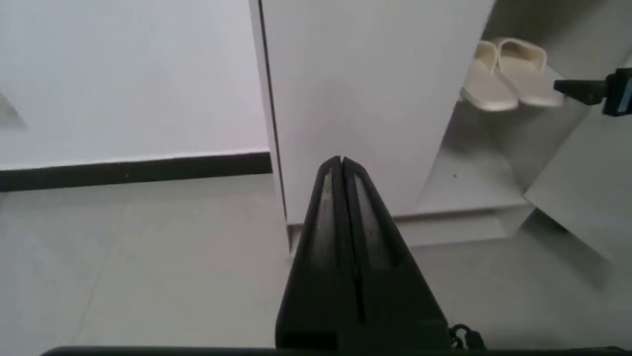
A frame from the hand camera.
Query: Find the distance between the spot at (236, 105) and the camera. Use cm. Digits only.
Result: 49
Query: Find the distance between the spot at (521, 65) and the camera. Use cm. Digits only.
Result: 39
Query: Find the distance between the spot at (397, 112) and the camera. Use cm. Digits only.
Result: 31
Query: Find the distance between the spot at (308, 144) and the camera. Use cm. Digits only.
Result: 32
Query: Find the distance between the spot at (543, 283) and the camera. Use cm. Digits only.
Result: 49
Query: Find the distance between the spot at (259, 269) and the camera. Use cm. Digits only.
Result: 49
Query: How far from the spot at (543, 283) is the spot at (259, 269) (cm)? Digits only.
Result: 44
